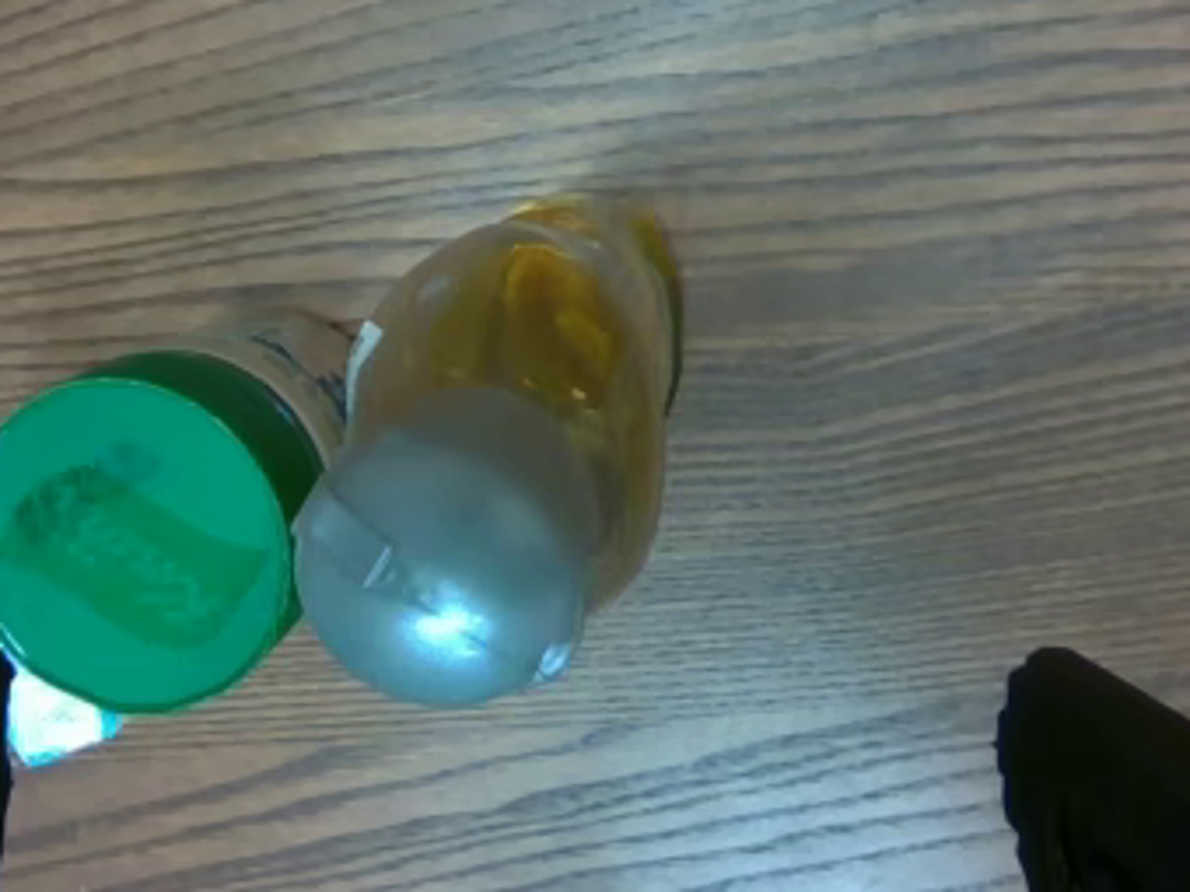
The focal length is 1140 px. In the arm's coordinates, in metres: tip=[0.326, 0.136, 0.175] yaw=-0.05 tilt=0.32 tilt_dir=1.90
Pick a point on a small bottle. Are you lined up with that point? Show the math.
Small bottle: at (477, 522)
Where the gripper would land: (556, 601)
Gap right in the picture ≈ -0.008 m
Gap up in the picture ≈ 0.009 m
Picture right, in the arm's axes = (cos(yaw), sin(yaw)) = (cos(-0.05), sin(-0.05)) = (0.999, -0.050)
Picture up, in the arm's axes = (-sin(yaw), cos(yaw)) = (0.050, 0.999)
Move = gap right × picture right + gap up × picture up = -0.008 × (0.999, -0.050) + 0.009 × (0.050, 0.999) = (-0.008, 0.009) m
New position = tip + move = (0.326, 0.136) + (-0.008, 0.009) = (0.318, 0.145) m
Distance to move = √((-0.008)² + 0.009²) = 0.012 m
Lined up (within 0.02 m)? 0.012 < 0.02, so yes
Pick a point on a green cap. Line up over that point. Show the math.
Green cap: at (148, 466)
Where the gripper would land: (556, 601)
Gap right in the picture ≈ -0.084 m
Gap up in the picture ≈ -0.014 m (measured in the arm's xy plane; from this camera angle, the point appears above the landing spot)
Picture right, in the arm's axes = (cos(yaw), sin(yaw)) = (cos(-0.05), sin(-0.05)) = (0.999, -0.050)
Picture up, in the arm's axes = (-sin(yaw), cos(yaw)) = (0.050, 0.999)
Move = gap right × picture right + gap up × picture up = -0.084 × (0.999, -0.050) + (-0.014) × (0.050, 0.999) = (-0.085, -0.010) m
New position = tip + move = (0.326, 0.136) + (-0.085, -0.010) = (0.241, 0.126) m
Distance to move = √((-0.085)² + (-0.010)²) = 0.086 m
Already lined up (within 0.02 m)? 0.086 ≥ 0.02, so no
